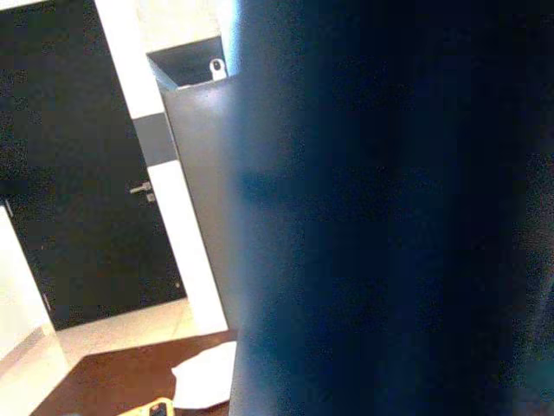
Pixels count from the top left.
What's the distance between the spot at column 378, row 176 and the spot at column 281, row 235, in centimetres?
3.1cm

What's the distance between the spot at column 426, row 264 and the spot at column 513, row 249, in centimetres?
2.7cm

What's the distance between the spot at column 447, row 164 and the spot at column 409, row 152, in centimetres?
0.9cm

depth of the spot at column 409, row 152
Report lengths in centimetres.
7.9cm

Find the distance between the spot at column 294, row 114 and the camera. Report lengths in centimetres.
8.6cm

Check whether the distance from the camera to the spot at column 513, row 249 exceeds 7cm.
yes

Let me know the depth of the spot at column 378, row 176. Report lengths in centimetres.
8.2cm

In this picture, how far from the camera is the spot at column 426, row 264, in centimetres?
8.4cm

